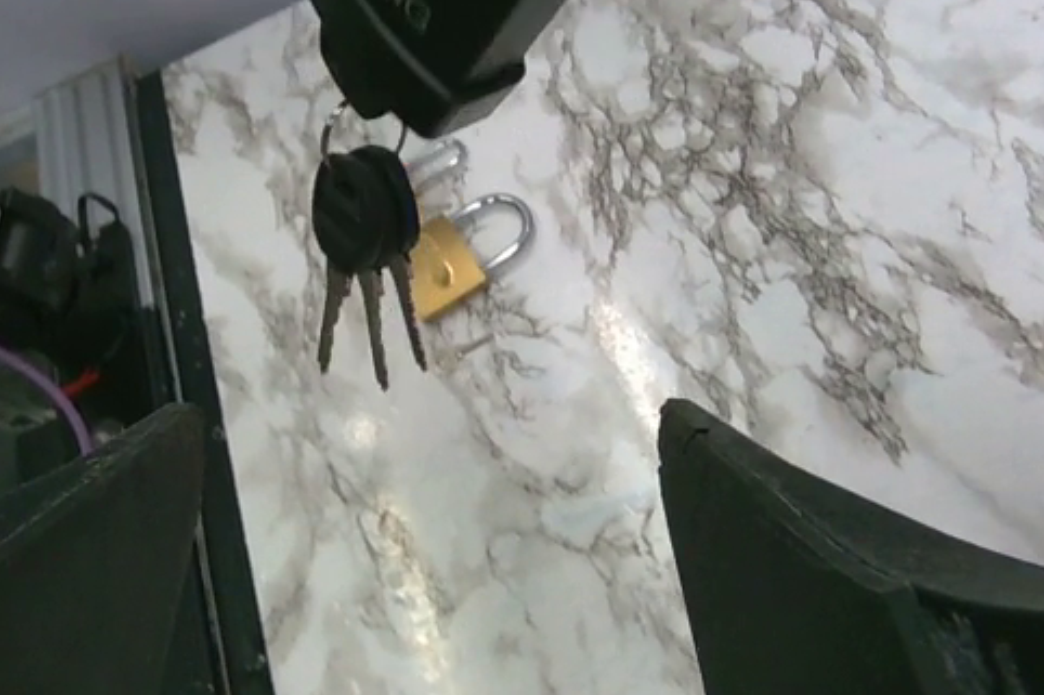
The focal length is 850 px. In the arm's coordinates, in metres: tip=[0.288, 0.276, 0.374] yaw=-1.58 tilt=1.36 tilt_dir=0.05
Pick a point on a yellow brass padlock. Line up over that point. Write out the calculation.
Yellow brass padlock: pixel (447, 269)
Spot straight below the gripper: (628, 640)
Error right in the picture ≈ -0.098 m
Error up in the picture ≈ 0.236 m
Picture right, in the arm's axes = (cos(yaw), sin(yaw)) = (cos(-1.58), sin(-1.58)) = (-0.009, -1.000)
Picture up, in the arm's axes = (-sin(yaw), cos(yaw)) = (1.000, -0.009)
Move = error right × picture right + error up × picture up = -0.098 × (-0.009, -1.000) + 0.236 × (1.000, -0.009) = (0.237, 0.096) m
Target = tip + move = (0.288, 0.276) + (0.237, 0.096) = (0.525, 0.372) m
Distance to move = √(0.237² + 0.096²) = 0.256 m
Already lined up (within 0.02 m)? 0.256 ≥ 0.02, so no
